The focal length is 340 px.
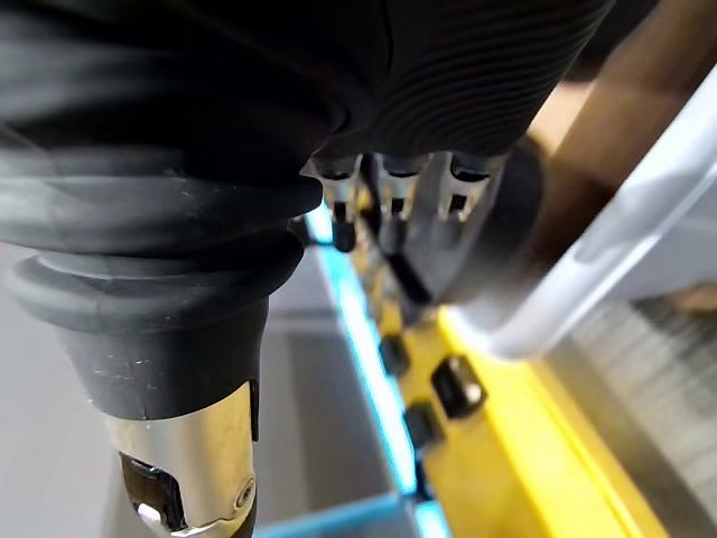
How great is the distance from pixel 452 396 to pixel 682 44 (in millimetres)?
622

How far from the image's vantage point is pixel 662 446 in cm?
54.2

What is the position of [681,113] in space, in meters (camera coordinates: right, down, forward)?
(0.180, -0.093, 0.184)

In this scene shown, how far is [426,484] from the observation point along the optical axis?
0.770 metres

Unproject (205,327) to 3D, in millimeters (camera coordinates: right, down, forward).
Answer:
(-28, 8, 67)

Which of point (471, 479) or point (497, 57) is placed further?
point (471, 479)

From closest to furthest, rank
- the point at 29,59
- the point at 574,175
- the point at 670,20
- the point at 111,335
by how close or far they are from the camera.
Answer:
the point at 29,59 < the point at 111,335 < the point at 670,20 < the point at 574,175

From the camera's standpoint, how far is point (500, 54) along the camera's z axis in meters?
0.061

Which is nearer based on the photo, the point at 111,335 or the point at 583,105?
the point at 111,335

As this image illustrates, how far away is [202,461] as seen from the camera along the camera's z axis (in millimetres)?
85

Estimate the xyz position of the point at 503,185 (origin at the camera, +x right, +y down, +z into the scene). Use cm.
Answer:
(9.3, -6.1, 21.0)

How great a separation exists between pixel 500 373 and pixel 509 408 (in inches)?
2.16

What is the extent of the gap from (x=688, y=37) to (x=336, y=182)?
188mm

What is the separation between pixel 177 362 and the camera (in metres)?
0.068

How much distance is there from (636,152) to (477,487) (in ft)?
2.027

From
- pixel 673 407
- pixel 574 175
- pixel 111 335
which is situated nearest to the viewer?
pixel 111 335

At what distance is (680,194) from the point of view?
9.01 inches

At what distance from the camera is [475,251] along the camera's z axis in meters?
0.244

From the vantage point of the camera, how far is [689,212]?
24.7 cm

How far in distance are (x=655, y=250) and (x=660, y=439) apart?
1.497 ft

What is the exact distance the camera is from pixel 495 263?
25.3cm

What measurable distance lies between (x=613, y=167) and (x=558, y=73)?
0.188 metres

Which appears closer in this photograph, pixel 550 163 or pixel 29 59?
pixel 29 59
